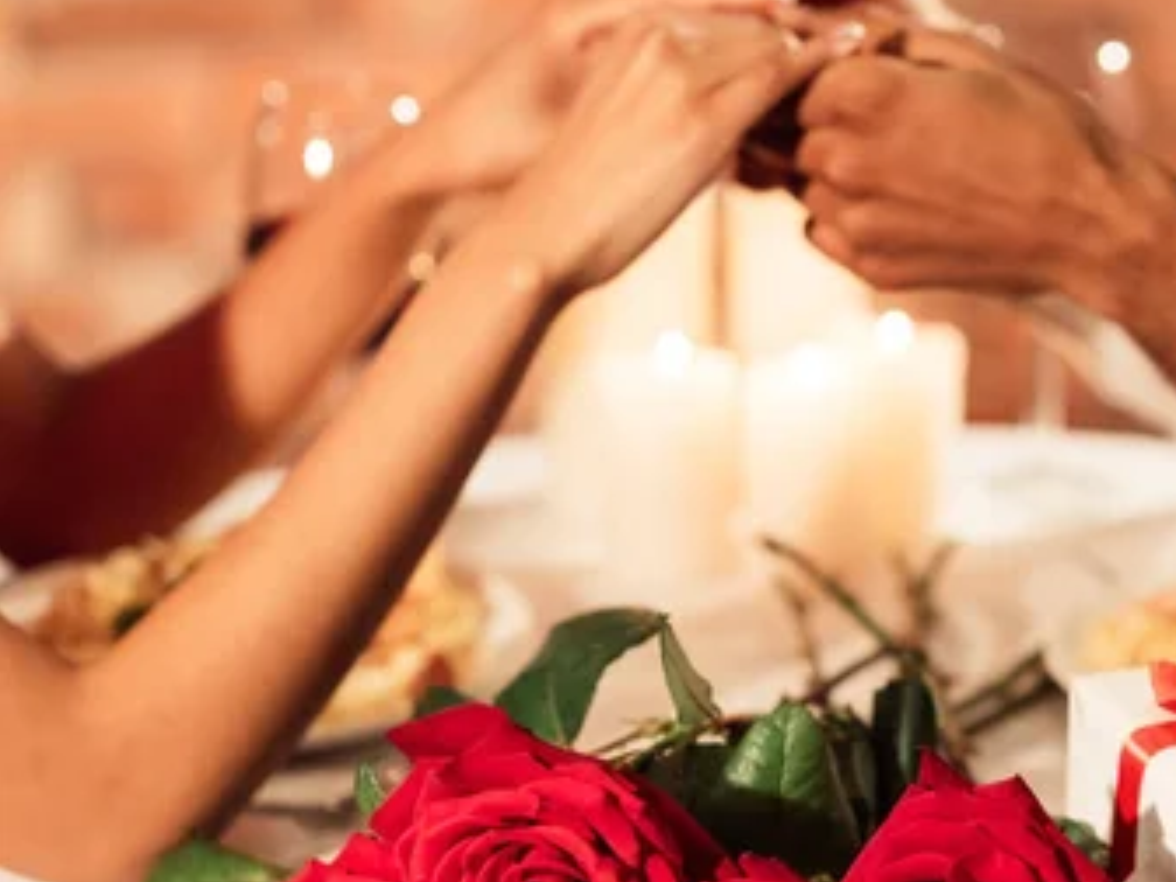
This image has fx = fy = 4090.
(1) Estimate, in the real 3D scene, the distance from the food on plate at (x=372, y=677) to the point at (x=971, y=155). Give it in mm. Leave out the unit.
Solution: 226
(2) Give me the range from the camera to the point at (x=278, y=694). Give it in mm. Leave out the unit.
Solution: 1053
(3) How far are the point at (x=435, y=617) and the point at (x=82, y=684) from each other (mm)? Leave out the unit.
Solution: 152
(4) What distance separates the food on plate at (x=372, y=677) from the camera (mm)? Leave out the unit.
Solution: 1163
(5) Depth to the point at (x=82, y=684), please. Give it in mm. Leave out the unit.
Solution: 1049
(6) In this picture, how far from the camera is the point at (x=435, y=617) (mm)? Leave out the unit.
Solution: 1182
